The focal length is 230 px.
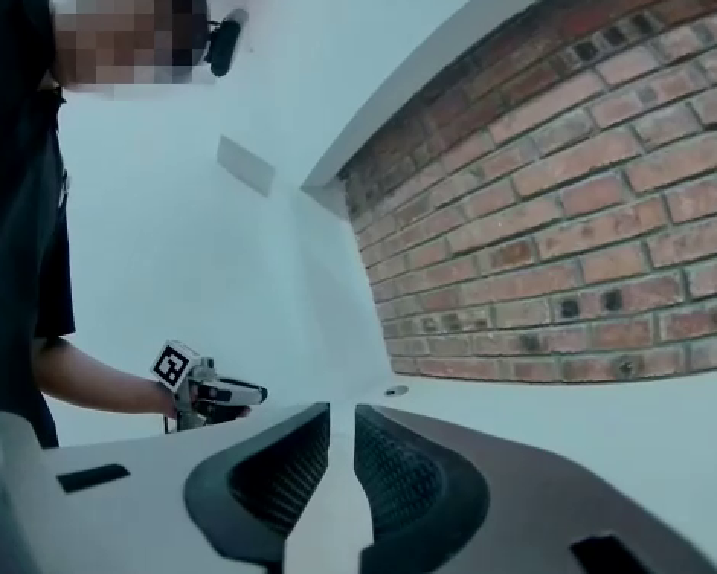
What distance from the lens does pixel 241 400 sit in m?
0.319

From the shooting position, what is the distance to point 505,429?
0.294m

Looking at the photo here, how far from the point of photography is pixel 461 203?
0.456 meters

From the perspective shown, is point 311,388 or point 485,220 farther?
point 311,388

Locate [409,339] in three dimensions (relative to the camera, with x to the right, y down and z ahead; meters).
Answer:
(0.144, 0.147, 0.628)

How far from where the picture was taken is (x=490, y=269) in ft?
1.414

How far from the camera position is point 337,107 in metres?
0.473

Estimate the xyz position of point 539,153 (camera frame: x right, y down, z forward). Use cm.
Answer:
(31.7, -23.4, 31.6)

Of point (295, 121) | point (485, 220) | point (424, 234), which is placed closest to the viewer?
point (485, 220)

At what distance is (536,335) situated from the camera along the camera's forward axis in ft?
1.222

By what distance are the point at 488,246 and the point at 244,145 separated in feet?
2.383

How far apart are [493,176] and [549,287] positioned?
0.761ft

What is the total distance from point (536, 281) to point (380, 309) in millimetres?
431

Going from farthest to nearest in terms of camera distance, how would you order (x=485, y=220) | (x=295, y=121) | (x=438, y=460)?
(x=295, y=121) > (x=485, y=220) > (x=438, y=460)

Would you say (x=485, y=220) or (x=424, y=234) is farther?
(x=424, y=234)

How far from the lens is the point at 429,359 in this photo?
58.3 cm

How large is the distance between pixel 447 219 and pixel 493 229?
0.349 feet

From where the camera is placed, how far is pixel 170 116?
59.6 centimetres

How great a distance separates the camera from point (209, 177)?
646 millimetres

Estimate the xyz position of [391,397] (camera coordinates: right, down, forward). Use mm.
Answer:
(84, 278, 541)

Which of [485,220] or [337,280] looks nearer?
[485,220]

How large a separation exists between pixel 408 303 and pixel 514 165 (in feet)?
1.322

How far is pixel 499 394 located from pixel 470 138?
52.1 cm
